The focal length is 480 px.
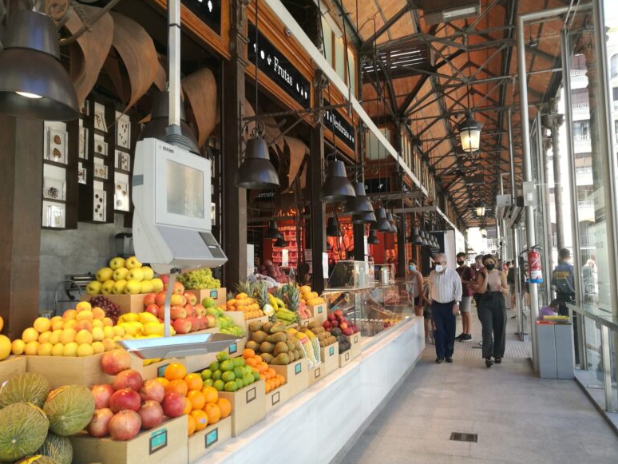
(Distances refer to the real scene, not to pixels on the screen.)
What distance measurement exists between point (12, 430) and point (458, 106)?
1660 cm

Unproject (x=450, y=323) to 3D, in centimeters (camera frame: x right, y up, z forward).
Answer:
(232, -150, 784)

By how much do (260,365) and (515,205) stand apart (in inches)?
280

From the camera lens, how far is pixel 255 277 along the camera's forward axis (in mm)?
5630

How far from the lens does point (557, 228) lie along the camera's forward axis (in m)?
7.57

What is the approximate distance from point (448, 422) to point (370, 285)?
2.31 m

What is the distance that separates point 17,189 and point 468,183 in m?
19.9

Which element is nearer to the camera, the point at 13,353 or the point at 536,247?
the point at 13,353

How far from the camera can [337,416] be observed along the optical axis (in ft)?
12.3

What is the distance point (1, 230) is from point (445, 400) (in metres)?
4.88

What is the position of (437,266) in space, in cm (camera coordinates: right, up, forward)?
(213, -57, 795)

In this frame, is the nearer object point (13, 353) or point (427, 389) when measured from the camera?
point (13, 353)

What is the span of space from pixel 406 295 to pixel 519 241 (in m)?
6.73

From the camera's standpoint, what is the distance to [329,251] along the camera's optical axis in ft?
51.4

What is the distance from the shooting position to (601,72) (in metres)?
4.69

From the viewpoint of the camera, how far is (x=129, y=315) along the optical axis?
2.91 m

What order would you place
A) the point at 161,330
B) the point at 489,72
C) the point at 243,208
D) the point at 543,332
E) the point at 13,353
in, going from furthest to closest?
the point at 489,72 > the point at 543,332 > the point at 243,208 > the point at 161,330 > the point at 13,353

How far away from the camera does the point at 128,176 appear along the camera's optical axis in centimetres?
594

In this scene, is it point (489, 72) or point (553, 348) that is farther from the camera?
point (489, 72)

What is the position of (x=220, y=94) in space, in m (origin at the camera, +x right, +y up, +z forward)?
(-0.97, 1.50, 5.27)

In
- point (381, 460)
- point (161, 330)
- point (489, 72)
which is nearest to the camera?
point (161, 330)

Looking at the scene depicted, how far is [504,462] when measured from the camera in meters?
3.79

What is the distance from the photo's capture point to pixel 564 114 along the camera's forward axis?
20.6 feet
